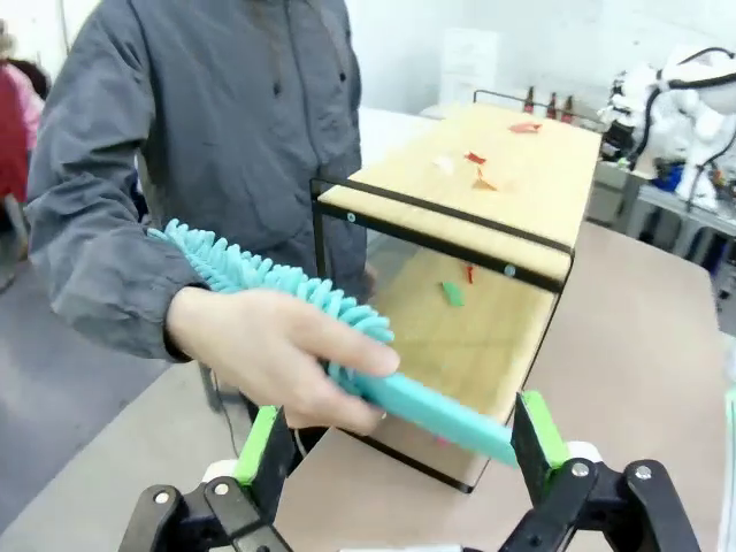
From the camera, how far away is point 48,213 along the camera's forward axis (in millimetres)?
279

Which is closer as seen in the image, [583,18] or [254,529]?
[254,529]

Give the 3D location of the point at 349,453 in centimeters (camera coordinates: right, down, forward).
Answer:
(-3.1, 22.3, 51.6)

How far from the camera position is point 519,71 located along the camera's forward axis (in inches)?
106.50

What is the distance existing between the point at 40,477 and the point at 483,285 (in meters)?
1.783

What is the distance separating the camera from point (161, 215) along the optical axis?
48.6cm

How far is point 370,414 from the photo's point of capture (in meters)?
0.237

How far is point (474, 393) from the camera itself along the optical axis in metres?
0.400

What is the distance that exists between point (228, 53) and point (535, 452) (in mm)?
495

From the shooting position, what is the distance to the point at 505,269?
10.68 inches

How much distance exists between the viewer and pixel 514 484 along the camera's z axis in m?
0.475

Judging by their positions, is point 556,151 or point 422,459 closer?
point 556,151

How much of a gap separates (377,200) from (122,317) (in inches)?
8.05

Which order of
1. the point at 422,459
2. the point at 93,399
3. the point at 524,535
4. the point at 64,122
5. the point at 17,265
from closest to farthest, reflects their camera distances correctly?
the point at 524,535
the point at 64,122
the point at 422,459
the point at 93,399
the point at 17,265

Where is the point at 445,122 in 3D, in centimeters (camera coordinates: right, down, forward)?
(9.1, -20.0, 48.7)

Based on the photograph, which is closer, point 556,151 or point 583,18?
point 556,151

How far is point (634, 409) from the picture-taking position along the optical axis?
21.61 inches

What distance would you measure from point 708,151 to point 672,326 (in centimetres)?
131.0

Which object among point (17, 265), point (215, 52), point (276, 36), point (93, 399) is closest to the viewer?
point (215, 52)

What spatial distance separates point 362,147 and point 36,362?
6.186ft

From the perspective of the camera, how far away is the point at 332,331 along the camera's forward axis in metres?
0.226

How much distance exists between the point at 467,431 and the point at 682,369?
2.125 ft

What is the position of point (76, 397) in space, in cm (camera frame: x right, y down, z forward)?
(-131.0, 50.3, 147.2)
